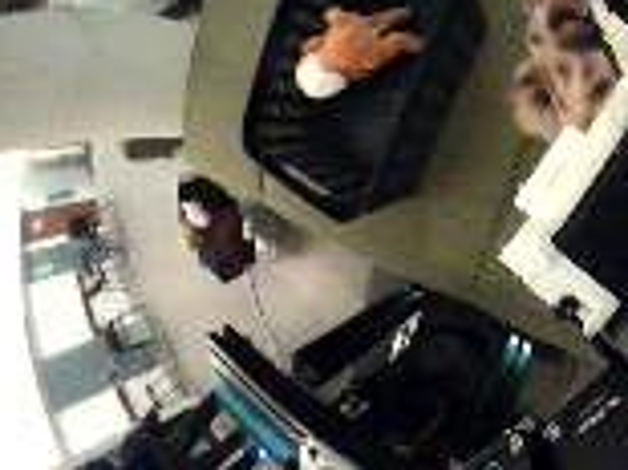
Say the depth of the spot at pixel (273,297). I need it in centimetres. 179.1
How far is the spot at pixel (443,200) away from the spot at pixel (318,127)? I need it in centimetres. 29.9
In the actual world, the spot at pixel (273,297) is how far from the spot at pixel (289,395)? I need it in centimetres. 139.9
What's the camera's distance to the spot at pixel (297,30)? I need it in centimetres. 48.2
